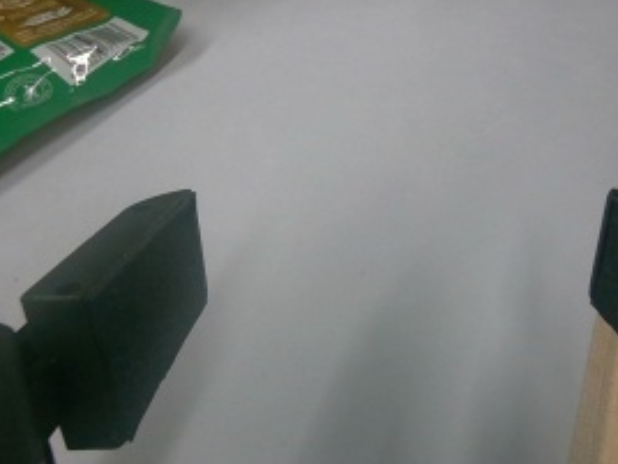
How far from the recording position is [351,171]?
0.564 ft

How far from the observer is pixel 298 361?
0.135m

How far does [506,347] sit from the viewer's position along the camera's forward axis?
0.414 ft

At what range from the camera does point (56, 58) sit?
22.5cm

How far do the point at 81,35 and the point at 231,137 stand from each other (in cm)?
9.8

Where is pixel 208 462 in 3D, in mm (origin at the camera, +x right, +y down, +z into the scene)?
(-24, 56, 124)

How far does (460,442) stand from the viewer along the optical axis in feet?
0.377

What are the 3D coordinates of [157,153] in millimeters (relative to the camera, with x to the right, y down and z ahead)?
(-55, -29, 194)

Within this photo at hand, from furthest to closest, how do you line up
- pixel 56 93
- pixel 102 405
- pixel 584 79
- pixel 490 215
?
pixel 56 93
pixel 584 79
pixel 490 215
pixel 102 405

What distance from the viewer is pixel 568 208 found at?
0.147m

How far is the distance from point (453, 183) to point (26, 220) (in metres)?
0.147

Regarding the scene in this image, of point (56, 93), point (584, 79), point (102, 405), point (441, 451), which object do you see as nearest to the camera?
point (102, 405)

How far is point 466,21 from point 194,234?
170mm

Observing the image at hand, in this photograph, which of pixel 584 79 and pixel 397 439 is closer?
pixel 397 439

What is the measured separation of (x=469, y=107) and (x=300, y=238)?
3.19 inches

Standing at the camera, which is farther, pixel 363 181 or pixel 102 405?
pixel 363 181

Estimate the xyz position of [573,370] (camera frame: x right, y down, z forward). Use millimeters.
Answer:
(67, 35, 119)

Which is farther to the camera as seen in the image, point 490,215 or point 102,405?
point 490,215

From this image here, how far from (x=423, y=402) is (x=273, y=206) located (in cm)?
8.0

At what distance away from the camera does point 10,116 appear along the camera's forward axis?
21.0 cm

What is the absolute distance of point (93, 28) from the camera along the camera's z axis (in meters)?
0.238

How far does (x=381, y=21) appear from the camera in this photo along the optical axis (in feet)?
0.725

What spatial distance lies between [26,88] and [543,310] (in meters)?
0.213
